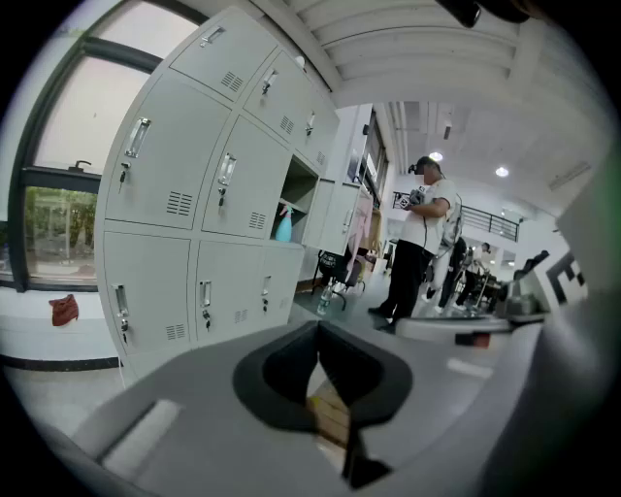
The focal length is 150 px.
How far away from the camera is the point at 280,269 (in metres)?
0.761

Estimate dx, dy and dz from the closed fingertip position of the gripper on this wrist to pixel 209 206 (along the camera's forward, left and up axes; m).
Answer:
(0.290, 0.338, 0.190)

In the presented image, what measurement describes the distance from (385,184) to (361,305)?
14.457ft

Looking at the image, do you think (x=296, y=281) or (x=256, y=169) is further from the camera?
(x=296, y=281)

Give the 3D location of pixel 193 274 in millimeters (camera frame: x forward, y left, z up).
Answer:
(407, 397, -84)

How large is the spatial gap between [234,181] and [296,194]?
556mm

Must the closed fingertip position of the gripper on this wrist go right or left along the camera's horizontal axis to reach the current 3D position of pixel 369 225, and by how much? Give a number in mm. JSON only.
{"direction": "right", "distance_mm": 656}

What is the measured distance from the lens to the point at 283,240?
0.739m

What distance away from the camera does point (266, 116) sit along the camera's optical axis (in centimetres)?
43.7

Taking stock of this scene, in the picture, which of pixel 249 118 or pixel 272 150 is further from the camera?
pixel 272 150

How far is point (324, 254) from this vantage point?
1.496m

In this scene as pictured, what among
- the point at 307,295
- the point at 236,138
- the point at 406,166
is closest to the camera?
the point at 236,138

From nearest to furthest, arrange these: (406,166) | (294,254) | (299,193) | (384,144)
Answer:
(294,254), (299,193), (384,144), (406,166)

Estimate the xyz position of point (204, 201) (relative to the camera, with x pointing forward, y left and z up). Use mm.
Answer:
(383, 337, 149)

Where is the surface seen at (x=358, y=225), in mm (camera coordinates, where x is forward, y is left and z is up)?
(1594, -516, 265)

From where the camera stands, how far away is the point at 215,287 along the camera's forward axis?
0.485 meters

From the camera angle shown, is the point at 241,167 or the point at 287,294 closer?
the point at 241,167

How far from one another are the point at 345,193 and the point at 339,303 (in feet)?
4.211

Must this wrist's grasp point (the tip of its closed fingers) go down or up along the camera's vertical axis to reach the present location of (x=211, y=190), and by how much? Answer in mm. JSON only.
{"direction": "up", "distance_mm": 238}

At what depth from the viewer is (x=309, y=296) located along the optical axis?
1692mm

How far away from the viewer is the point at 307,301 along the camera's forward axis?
1.548 metres

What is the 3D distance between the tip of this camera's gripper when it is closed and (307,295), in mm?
1680

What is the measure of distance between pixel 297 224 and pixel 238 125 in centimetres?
63.1

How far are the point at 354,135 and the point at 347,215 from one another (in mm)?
1867

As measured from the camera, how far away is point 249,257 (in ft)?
1.916

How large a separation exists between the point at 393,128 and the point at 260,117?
17.193 ft

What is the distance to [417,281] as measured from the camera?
1171 mm
